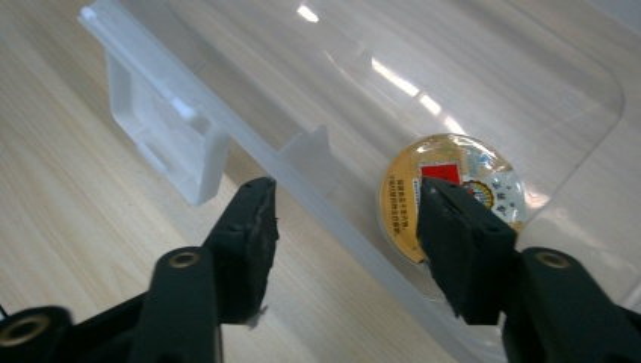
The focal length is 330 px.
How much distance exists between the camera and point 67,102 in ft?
0.728

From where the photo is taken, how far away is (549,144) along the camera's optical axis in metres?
0.188

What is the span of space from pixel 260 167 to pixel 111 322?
143 mm

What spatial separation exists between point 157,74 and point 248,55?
123 millimetres

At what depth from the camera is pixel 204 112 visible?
0.336 ft

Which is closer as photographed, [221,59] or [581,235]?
[581,235]

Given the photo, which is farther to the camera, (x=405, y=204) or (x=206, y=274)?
(x=405, y=204)

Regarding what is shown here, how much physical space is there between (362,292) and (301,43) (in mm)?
160

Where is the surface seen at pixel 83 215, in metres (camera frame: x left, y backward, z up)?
(0.149, -0.206, -0.021)

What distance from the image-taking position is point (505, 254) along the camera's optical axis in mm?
72

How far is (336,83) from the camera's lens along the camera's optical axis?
20.7cm

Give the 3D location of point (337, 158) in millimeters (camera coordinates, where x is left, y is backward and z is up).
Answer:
(-11, -198, 15)

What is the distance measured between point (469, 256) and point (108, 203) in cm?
21.2

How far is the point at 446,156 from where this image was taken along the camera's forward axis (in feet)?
0.528

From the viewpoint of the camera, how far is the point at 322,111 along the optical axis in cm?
20.4

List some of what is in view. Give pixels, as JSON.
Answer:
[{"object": "white latch", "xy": [164, 132]}]

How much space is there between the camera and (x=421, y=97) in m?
0.200

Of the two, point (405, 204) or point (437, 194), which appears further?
point (405, 204)
